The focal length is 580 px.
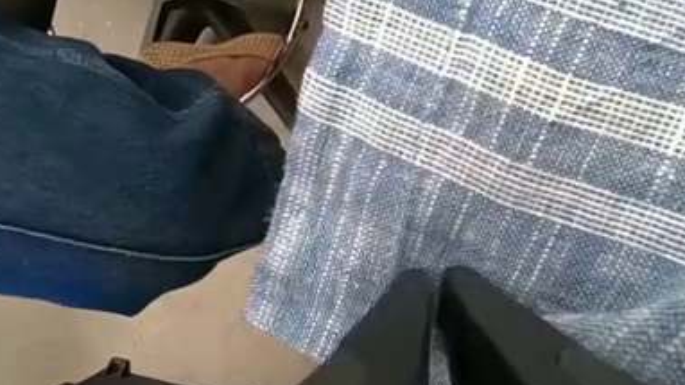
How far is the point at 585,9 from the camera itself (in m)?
0.10

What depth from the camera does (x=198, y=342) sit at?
118.5cm

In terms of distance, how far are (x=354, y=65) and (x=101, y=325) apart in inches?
53.09

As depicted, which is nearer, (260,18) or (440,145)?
(440,145)

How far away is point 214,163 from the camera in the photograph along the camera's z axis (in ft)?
1.26

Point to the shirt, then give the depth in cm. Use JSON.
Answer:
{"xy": [587, 94], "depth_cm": 9.9}

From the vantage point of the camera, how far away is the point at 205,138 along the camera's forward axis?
382 millimetres

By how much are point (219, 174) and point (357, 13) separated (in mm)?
282

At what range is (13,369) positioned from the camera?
1.42m

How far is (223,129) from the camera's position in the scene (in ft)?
1.31

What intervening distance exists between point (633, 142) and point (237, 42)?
78.0 cm

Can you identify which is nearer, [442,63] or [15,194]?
[442,63]

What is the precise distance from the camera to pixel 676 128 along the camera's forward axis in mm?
94

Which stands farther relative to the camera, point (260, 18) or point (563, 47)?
point (260, 18)

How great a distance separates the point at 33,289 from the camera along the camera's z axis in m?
0.34

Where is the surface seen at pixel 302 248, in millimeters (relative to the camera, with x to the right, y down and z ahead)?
(-9, 13, 133)

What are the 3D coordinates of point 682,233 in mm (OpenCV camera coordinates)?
(58, 7, 94)

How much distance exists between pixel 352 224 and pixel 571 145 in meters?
0.05
